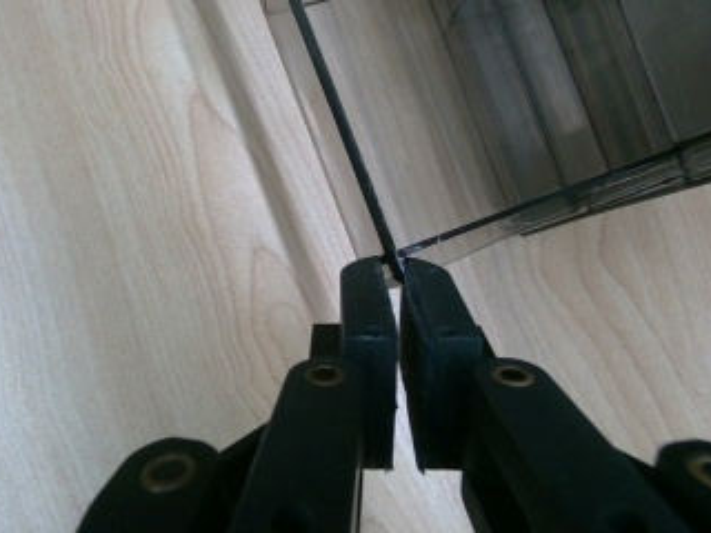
depth margin point [512, 123] over point [447, 403] - 8 cm
camera-nearest of point [492, 434] and point [623, 283] - point [492, 434]
est. distance point [292, 114] to point [198, 365] - 9 cm
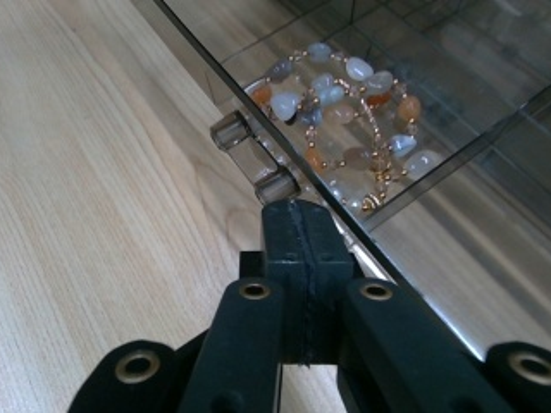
est. distance point [99, 205] to point [45, 332] - 5 cm
